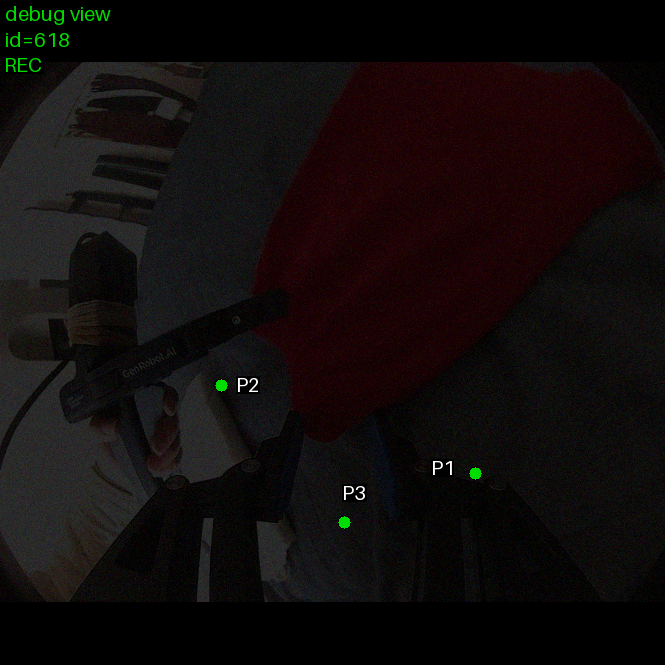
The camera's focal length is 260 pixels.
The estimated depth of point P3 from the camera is 0.132 metres.
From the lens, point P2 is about 0.243 metres away.
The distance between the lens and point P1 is 0.083 metres.
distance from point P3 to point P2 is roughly 0.180 metres
